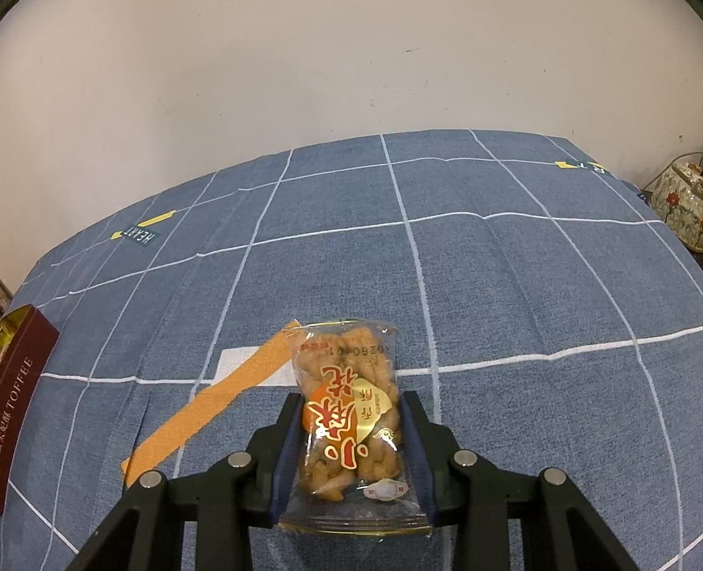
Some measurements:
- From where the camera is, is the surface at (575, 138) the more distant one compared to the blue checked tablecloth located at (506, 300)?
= yep
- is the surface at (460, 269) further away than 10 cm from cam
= yep
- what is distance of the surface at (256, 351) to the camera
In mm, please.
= 159
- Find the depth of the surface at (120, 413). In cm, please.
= 13.9
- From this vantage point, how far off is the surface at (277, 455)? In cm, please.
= 7.5
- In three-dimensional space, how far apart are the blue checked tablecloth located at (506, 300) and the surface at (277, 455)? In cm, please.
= 14.0
